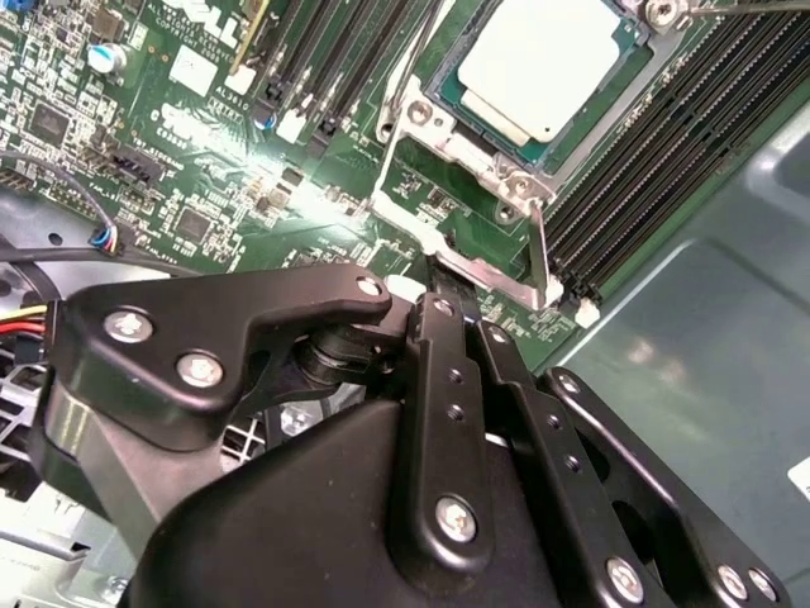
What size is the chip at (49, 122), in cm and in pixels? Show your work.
True size ≈ 1.2 cm
Edges: (41, 140), (56, 110)
Size in the image = sqrt((56 - 41)^2 + (140 - 110)^2) = 34 px
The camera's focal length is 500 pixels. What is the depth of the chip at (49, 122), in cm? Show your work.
Depth = focal length * true size / size in the image = 500 * 1.2 / 34 = 17.6 cm
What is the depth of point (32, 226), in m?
0.210
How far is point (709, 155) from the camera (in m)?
0.187
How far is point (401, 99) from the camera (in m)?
0.172
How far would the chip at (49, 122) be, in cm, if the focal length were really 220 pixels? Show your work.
Depth = focal length * true size / size in the image = 220 * 1.2 / 34 = 7.8 cm
